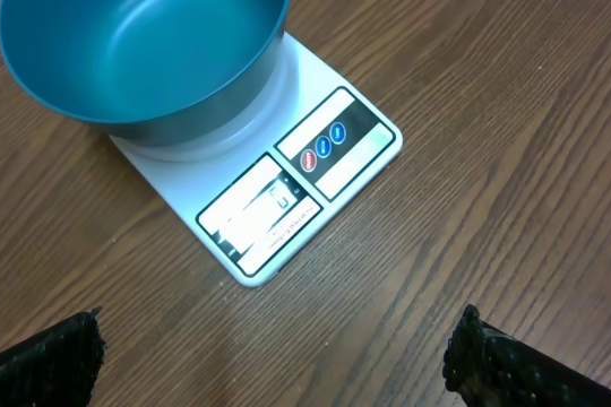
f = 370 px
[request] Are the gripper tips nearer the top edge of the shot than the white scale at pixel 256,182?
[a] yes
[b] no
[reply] b
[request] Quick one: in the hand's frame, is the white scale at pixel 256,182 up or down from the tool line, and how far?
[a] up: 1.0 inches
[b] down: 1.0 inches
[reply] b
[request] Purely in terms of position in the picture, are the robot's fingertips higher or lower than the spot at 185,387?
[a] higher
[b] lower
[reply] a
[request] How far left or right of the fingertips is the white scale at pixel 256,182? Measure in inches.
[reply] left: 0.7 inches
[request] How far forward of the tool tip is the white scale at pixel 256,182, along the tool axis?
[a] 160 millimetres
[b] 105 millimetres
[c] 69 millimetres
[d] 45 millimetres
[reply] a
